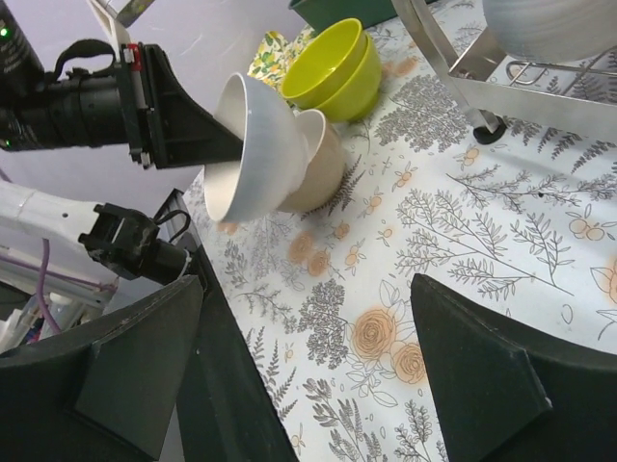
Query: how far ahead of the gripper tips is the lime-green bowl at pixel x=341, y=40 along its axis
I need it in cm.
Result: About 37.2 cm, forward only.
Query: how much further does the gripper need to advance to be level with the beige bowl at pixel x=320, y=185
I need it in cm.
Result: Looks like 19.7 cm.
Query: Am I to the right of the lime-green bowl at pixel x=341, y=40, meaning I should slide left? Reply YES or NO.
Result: NO
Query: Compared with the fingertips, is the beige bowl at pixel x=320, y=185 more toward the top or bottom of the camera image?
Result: The beige bowl at pixel x=320, y=185 is nearer the top of the camera image than the fingertips.
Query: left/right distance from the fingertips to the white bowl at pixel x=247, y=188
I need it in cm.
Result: That's 4.5 cm to the left.
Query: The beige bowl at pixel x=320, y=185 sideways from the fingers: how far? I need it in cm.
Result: It's 1.2 cm to the right.
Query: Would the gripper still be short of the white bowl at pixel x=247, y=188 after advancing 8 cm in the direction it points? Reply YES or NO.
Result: YES
